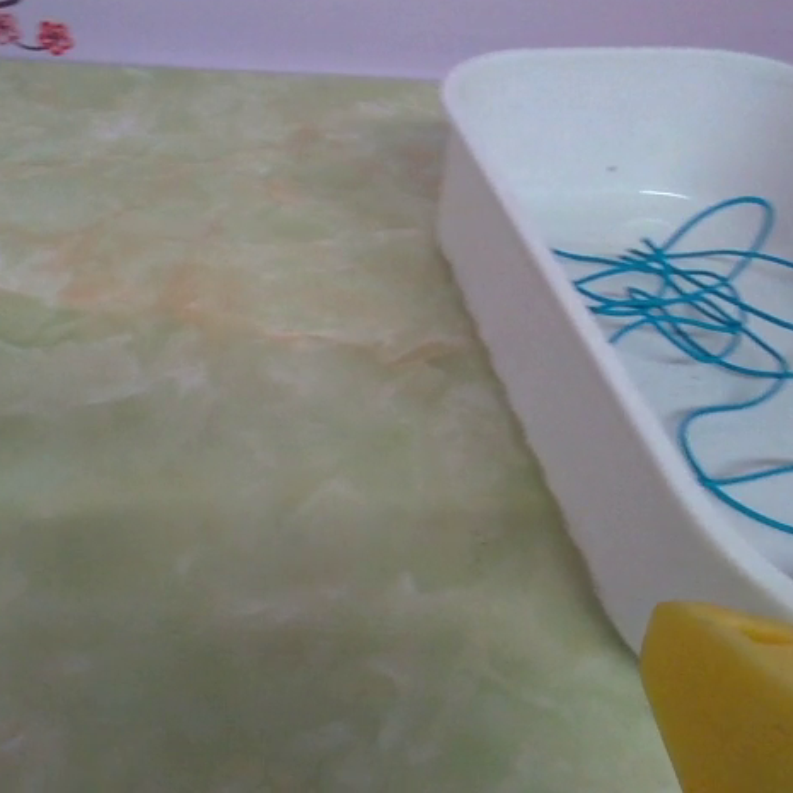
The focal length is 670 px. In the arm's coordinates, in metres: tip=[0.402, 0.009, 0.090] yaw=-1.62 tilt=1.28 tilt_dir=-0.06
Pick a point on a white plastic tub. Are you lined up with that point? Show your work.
White plastic tub: at (592, 149)
Going straight down, the gripper lands at: (292, 748)
Offset right in the picture: about 0.121 m
Offset up in the picture: about 0.228 m
Picture right, in the arm's axes = (cos(yaw), sin(yaw)) = (cos(-1.62), sin(-1.62)) = (-0.049, -0.999)
Picture up, in the arm's axes = (-sin(yaw), cos(yaw)) = (0.999, -0.049)
Move = offset right * picture right + offset up * picture up = 0.121 * (-0.049, -0.999) + 0.228 * (0.999, -0.049) = (0.222, -0.132) m
New position = tip + move = (0.402, 0.009) + (0.222, -0.132) = (0.624, -0.123) m
Length of the move = sqrt(0.222^2 + (-0.132)^2) = 0.258 m
Lined up (within 0.02 m)? 0.258 >= 0.02, so no
